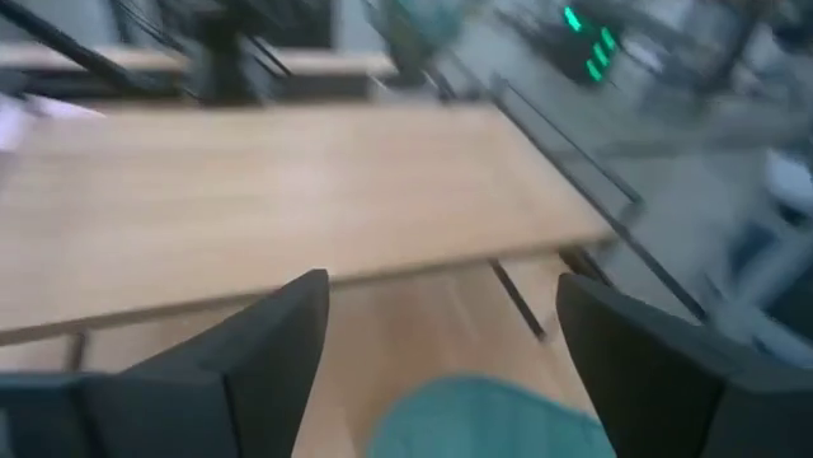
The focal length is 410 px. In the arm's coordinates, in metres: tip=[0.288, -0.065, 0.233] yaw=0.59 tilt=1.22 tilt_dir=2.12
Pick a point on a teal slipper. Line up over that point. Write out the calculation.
Teal slipper: pixel (483, 420)
Going straight down, the gripper lands at: (398, 451)
Offset right in the image ≈ 0.083 m
Offset up in the image ≈ 0.078 m
Image right, in the arm's axes = (cos(yaw), sin(yaw)) = (cos(0.59), sin(0.59)) = (0.831, 0.556)
Image up, in the arm's axes = (-sin(yaw), cos(yaw)) = (-0.556, 0.831)
Move = offset right × image right + offset up × image up = 0.083 × (0.831, 0.556) + 0.078 × (-0.556, 0.831) = (0.026, 0.111) m
Goal = tip + move = (0.288, -0.065) + (0.026, 0.111) = (0.314, 0.046) m
Distance to move = √(0.026² + 0.111²) = 0.114 m
Lined up to begin with (within 0.02 m)? 0.114 ≥ 0.02, so no
